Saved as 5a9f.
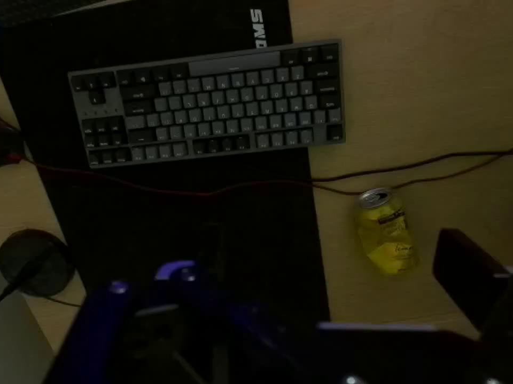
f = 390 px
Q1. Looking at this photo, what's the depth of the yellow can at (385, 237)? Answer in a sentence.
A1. From where the picture was taken, the yellow can at (385, 237) is about 21.5 in away.

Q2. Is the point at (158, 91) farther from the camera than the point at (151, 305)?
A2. Yes.

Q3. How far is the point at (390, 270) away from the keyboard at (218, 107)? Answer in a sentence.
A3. The straight-line distance between the point at (390, 270) and the keyboard at (218, 107) is 13.3 in.

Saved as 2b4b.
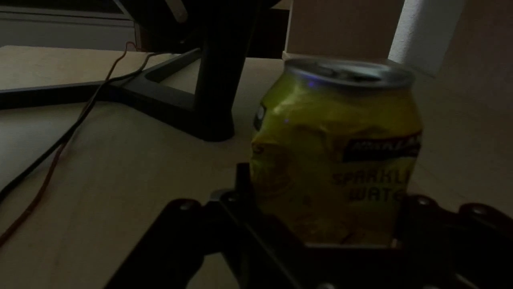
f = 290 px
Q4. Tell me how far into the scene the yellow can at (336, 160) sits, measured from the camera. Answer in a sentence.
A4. From the lens, the yellow can at (336, 160) is about 4.6 in away.

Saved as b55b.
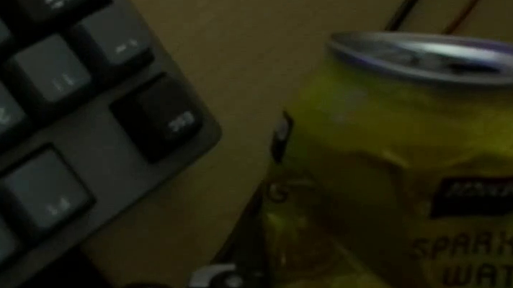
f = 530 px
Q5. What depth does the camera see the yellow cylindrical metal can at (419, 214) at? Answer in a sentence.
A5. In camera coordinates, the yellow cylindrical metal can at (419, 214) has a depth of 4.5 in.

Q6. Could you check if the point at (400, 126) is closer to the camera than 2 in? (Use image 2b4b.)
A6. No.

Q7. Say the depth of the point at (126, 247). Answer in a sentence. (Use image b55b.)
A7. Seen from the camera, the point at (126, 247) lies at a depth of 6.5 in.

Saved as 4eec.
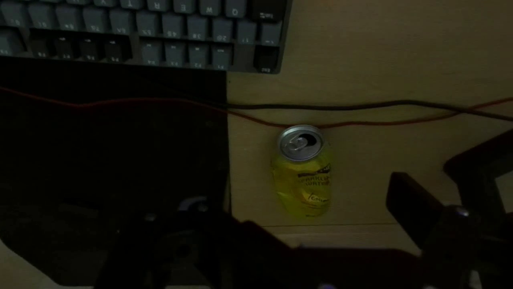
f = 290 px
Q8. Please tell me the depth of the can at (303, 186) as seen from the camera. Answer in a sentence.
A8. The camera is separated from the can at (303, 186) by 13.7 in.

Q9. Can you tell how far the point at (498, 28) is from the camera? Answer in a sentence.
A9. From where the picture was taken, the point at (498, 28) is about 10.9 in away.

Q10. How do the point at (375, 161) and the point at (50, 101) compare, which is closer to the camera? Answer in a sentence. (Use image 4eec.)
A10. Looking at the point at (375, 161) and the point at (50, 101), the camera sits closer to the point at (50, 101).

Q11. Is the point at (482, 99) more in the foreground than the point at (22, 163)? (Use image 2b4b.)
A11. No.

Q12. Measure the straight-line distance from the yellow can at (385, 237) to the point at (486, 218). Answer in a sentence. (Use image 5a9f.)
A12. The Euclidean distance from the yellow can at (385, 237) to the point at (486, 218) measures 6.7 in.

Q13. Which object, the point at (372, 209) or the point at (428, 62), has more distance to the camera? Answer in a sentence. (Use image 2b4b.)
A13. Of the point at (372, 209) and the point at (428, 62), the one sitting further away is the point at (428, 62).

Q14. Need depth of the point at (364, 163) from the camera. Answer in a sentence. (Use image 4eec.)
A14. The range from the camera to the point at (364, 163) is 15.9 in.

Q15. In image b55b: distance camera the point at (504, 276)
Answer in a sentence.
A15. The distance between the lens and the point at (504, 276) is 4.6 in.

